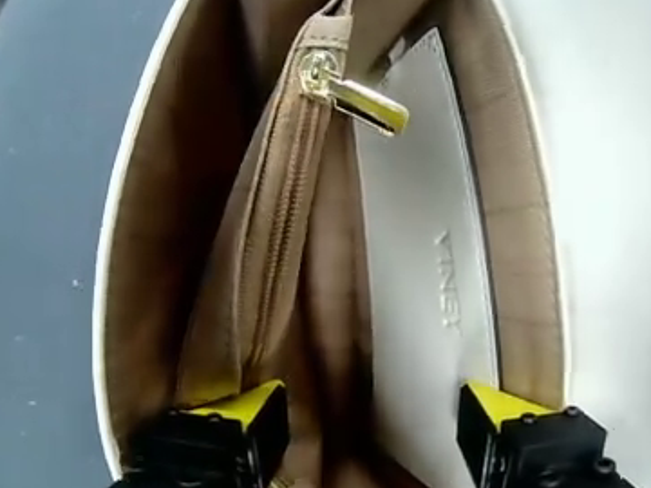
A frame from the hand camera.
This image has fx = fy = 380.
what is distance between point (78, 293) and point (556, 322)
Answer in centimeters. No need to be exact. 22 centimeters
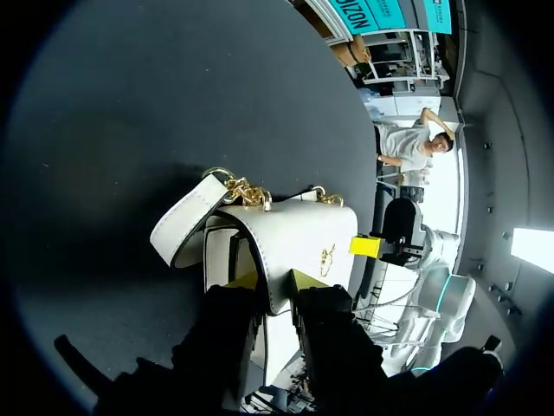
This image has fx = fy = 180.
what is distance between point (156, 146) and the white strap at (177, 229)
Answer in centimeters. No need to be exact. 6 centimeters
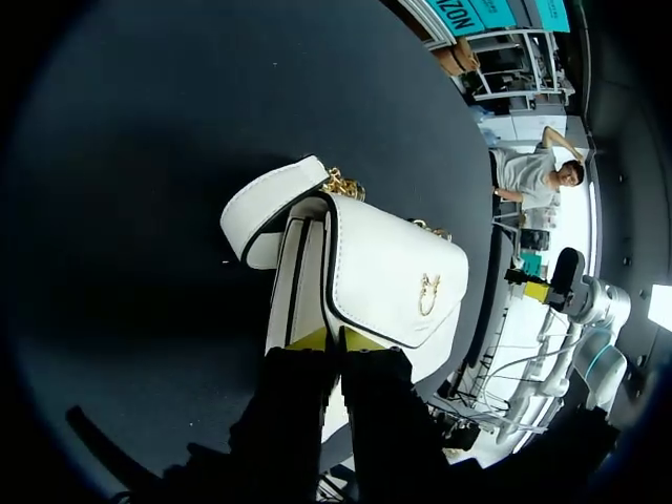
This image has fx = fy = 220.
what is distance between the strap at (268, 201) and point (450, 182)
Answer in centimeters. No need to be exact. 31 centimeters
